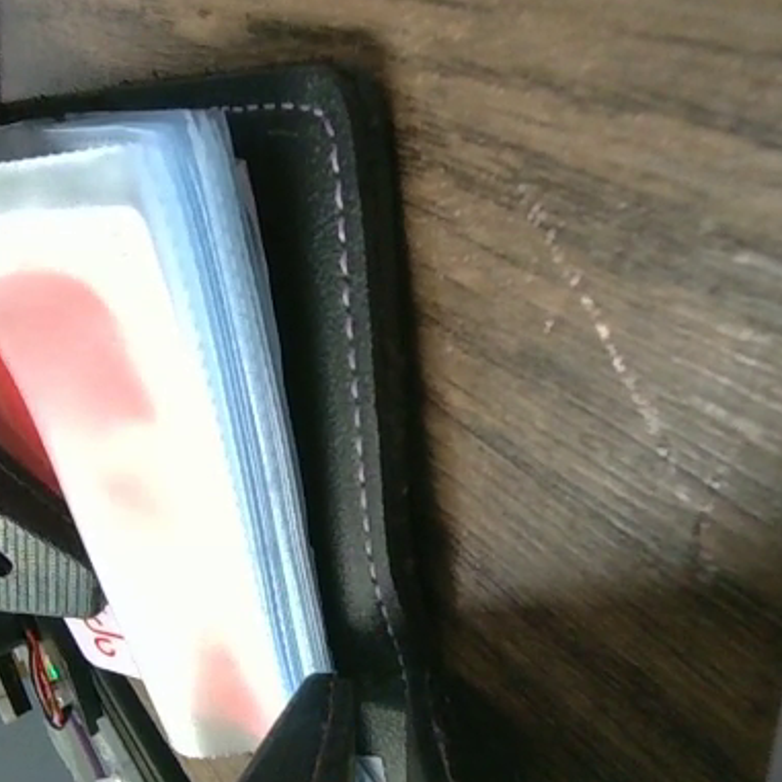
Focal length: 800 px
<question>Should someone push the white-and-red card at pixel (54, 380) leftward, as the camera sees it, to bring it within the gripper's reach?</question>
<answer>no</answer>
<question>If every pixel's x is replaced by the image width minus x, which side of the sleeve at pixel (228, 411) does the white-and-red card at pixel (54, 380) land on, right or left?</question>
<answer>right</answer>
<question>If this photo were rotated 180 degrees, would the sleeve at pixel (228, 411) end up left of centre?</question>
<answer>no</answer>
